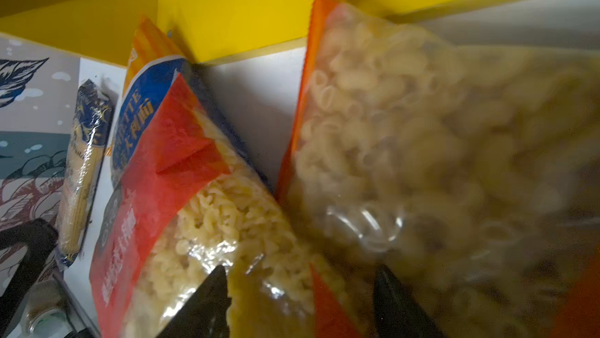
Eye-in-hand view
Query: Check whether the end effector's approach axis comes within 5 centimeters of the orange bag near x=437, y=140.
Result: Nope.
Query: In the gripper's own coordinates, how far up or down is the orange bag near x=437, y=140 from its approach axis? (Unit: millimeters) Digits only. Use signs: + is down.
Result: -50
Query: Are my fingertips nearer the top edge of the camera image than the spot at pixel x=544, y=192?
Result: Nope.
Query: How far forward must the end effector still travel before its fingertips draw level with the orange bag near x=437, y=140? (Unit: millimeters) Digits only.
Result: 14
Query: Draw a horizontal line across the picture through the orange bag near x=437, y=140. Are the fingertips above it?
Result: Nope.
